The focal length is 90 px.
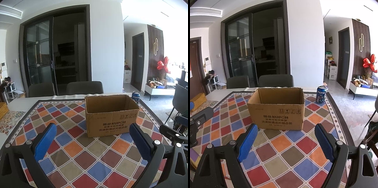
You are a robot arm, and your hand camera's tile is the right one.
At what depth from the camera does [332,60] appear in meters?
3.22

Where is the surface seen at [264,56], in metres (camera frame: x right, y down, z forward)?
(-0.834, -1.584, 3.478)

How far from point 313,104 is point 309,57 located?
42.49 inches

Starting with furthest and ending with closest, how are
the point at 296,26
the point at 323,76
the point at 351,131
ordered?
the point at 323,76, the point at 296,26, the point at 351,131

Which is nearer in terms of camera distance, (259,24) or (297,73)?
(297,73)

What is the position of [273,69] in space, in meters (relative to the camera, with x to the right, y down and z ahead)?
(-0.429, -1.008, 3.537)

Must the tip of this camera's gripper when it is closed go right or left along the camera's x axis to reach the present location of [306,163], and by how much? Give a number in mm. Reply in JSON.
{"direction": "right", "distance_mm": 73}

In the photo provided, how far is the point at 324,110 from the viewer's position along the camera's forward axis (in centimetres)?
49.4

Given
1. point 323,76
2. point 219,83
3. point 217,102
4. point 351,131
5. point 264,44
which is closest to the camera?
point 217,102

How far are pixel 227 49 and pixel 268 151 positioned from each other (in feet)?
7.26

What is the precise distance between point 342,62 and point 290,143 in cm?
353.7

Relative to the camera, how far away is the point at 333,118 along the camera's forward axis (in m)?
0.43

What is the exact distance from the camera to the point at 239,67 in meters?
1.80

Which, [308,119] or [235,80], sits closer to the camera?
[308,119]

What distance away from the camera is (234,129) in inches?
15.62

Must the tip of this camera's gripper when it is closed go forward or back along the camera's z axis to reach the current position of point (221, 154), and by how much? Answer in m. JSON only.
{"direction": "back", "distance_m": 0.074}

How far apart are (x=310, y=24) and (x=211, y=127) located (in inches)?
69.41

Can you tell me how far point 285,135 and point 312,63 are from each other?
1348 mm

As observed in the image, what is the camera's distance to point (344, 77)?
105.81 inches

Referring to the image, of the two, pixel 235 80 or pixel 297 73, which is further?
pixel 297 73

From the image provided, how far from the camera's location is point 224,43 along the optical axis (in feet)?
4.87

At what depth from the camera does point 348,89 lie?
221.8 centimetres

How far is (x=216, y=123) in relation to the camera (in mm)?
428

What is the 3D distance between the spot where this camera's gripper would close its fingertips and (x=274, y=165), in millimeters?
233

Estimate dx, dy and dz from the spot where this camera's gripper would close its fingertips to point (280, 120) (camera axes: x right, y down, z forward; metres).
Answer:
(-0.017, 0.065, 0.230)

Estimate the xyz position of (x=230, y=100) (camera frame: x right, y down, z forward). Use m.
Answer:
(-0.488, 0.049, 0.702)

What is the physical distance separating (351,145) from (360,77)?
248.2cm
